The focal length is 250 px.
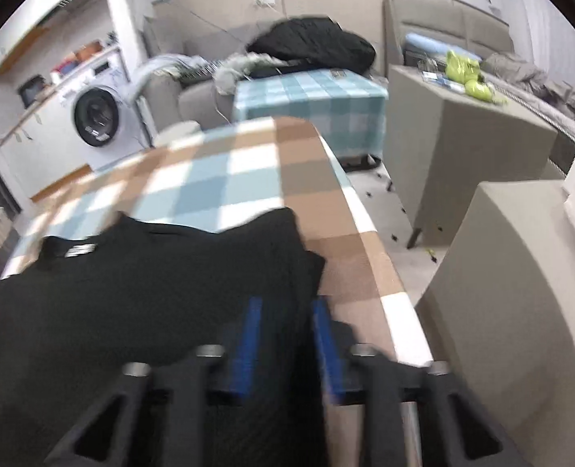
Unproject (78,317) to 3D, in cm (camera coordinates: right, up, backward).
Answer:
(-21.1, -8.4, -17.5)

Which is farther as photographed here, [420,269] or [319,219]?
[420,269]

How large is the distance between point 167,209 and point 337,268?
0.237 metres

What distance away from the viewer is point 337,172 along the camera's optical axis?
1.024 ft

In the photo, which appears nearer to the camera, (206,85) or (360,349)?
(360,349)

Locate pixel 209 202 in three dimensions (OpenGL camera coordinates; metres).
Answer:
(-0.098, 0.039, -0.301)

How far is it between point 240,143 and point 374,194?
2.493 ft

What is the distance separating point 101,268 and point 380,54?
3.209 m

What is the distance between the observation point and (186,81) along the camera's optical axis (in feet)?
5.208

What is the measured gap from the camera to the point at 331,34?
1586 mm

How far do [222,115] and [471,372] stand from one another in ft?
6.244

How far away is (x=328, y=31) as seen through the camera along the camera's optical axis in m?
1.591

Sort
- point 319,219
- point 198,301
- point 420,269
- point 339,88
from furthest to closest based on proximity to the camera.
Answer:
point 339,88 > point 420,269 > point 319,219 > point 198,301

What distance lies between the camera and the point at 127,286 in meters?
0.199

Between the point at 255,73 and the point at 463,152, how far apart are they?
1481 millimetres

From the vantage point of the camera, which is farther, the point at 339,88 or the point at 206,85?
the point at 206,85

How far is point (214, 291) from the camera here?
7.11 inches

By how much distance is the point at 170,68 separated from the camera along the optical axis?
1387 millimetres

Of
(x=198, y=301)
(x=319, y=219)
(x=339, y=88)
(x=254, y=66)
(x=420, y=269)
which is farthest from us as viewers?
(x=254, y=66)

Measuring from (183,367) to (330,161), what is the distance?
1.035 feet

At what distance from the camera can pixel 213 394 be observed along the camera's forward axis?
61 millimetres

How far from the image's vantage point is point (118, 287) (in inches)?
7.83

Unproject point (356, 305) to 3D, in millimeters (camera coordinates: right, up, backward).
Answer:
(54, -56, -184)
